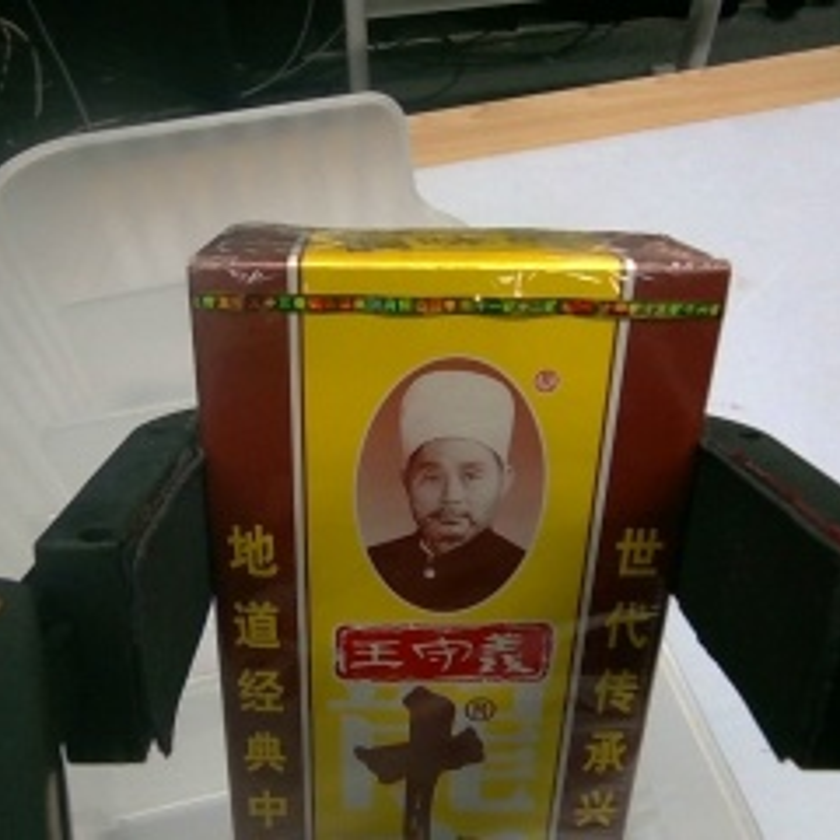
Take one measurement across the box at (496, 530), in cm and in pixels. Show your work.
Actual span ≈ 5.2 cm
Opposite edges: (211, 530), (677, 530)
Span in the image = 677 - 211 = 466 px
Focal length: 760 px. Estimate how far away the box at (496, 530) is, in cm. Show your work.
Depth = focal length × actual span / span in the image = 760 × 5.2 / 466 = 8.5 cm
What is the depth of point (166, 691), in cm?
7.1
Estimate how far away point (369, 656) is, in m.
0.088
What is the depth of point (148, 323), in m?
0.232
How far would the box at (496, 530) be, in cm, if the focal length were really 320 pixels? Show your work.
Depth = focal length × actual span / span in the image = 320 × 5.2 / 466 = 3.6 cm
